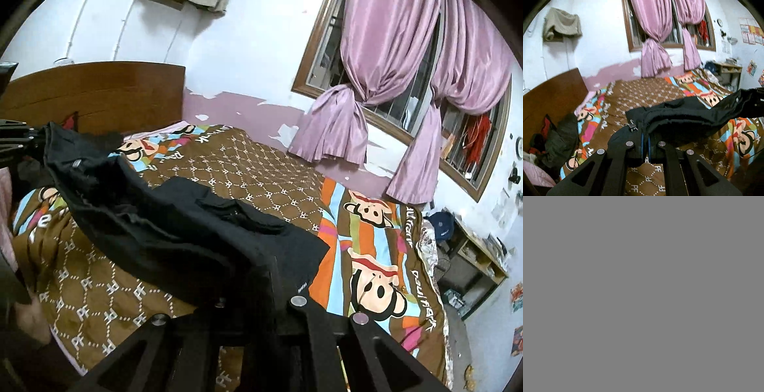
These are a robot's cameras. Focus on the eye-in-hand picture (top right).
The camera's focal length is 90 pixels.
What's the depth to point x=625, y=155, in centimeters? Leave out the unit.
6.2

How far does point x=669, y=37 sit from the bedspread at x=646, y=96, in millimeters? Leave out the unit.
1153

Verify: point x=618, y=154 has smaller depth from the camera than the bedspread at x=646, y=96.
yes

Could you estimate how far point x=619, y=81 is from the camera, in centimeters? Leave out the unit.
119.8

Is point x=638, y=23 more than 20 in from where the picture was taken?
yes

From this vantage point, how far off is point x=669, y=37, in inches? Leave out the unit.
48.0

